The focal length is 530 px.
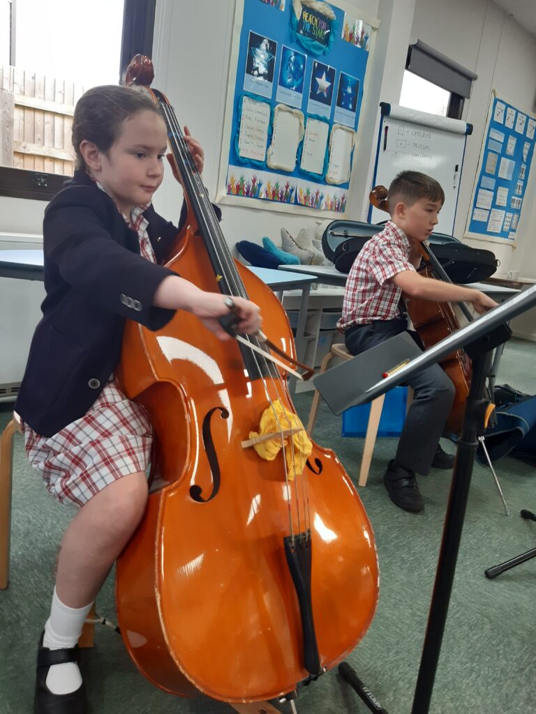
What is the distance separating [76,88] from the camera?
235 cm

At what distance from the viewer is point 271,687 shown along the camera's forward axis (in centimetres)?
68

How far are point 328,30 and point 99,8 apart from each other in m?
1.38

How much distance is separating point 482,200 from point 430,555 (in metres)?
4.12

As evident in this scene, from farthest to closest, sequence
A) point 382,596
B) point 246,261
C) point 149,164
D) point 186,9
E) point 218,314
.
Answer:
point 246,261
point 186,9
point 382,596
point 149,164
point 218,314

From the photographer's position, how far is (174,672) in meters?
0.66

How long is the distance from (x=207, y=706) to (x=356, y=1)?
3.64 m

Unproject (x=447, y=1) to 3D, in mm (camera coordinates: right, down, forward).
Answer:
(1299, -2571, 3830)

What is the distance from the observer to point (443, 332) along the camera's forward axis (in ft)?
6.04

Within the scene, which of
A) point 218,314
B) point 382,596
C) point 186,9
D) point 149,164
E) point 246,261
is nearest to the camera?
point 218,314

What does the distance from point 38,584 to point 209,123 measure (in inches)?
90.6

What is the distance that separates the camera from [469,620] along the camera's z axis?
4.09 ft

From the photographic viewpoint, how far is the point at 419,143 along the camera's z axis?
3752 mm

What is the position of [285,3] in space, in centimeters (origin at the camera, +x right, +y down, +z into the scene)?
(10, -190, 285)

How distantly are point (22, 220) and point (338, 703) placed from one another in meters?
2.08

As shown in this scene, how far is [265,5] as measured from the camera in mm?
2762

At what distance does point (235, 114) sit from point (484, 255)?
1.47 meters

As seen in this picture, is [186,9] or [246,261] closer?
[186,9]

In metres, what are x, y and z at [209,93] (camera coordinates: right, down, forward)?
(-0.29, -1.32, 2.66)

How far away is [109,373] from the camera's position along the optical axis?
88 centimetres

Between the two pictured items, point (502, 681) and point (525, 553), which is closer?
point (502, 681)

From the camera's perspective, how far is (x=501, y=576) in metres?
1.43

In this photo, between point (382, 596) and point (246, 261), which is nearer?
point (382, 596)
